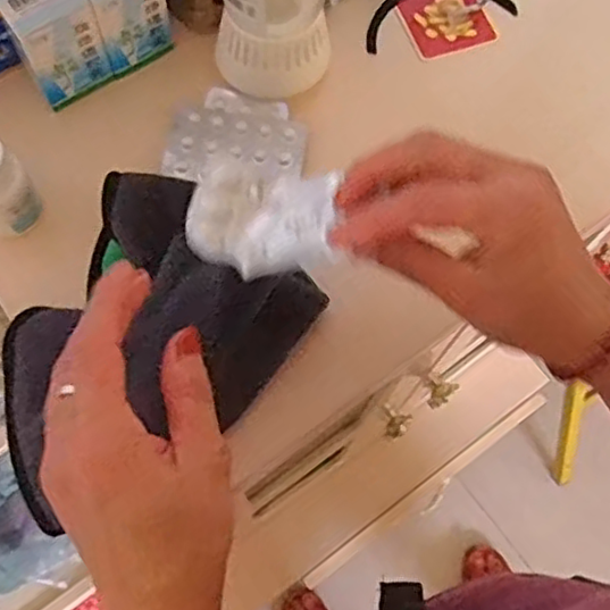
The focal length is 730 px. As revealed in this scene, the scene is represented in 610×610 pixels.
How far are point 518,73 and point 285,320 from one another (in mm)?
340

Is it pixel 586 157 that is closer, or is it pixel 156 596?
pixel 156 596

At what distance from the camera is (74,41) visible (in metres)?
0.413

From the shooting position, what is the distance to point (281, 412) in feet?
2.681

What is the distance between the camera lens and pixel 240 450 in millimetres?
802

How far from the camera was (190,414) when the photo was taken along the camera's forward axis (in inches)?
11.08

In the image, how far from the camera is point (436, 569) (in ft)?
4.057

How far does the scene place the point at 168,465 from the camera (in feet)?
0.876

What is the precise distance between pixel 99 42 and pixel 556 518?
1.106 metres

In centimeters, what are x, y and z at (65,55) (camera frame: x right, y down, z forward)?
(-14.2, -14.8, 41.8)

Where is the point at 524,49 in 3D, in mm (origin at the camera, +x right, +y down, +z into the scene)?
(177, -206, 589)

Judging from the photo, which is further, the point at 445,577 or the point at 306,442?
the point at 445,577

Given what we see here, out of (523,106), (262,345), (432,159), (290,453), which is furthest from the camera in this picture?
(290,453)

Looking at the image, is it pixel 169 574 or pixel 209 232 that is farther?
pixel 209 232

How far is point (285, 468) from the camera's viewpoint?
2.699ft

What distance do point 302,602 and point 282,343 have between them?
93.1 cm

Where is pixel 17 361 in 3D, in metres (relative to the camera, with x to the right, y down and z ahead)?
(-0.153, 0.030, 0.384)

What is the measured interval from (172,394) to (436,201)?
129mm

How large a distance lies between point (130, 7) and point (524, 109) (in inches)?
13.40

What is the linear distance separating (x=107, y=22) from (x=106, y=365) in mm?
243

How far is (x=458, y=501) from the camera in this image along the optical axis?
1.309 m

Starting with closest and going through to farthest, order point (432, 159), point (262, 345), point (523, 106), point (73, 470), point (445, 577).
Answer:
point (73, 470), point (432, 159), point (262, 345), point (523, 106), point (445, 577)

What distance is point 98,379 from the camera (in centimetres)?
26.5
